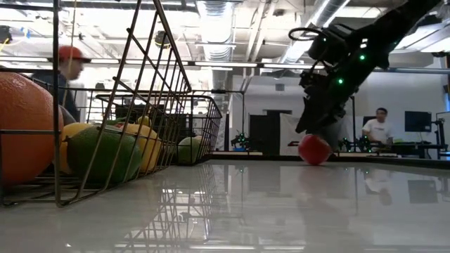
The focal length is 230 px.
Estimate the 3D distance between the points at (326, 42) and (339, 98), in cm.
12.1
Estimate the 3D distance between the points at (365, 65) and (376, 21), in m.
0.086
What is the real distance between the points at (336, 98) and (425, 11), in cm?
22.4
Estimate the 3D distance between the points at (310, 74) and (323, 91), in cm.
7.8
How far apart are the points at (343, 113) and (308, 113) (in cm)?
11.9
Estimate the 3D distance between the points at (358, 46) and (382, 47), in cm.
4.5
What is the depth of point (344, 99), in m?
0.479
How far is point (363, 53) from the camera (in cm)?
45.1
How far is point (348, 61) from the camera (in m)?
0.468
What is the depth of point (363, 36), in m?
0.447
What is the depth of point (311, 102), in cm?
45.7
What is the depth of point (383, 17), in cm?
44.0
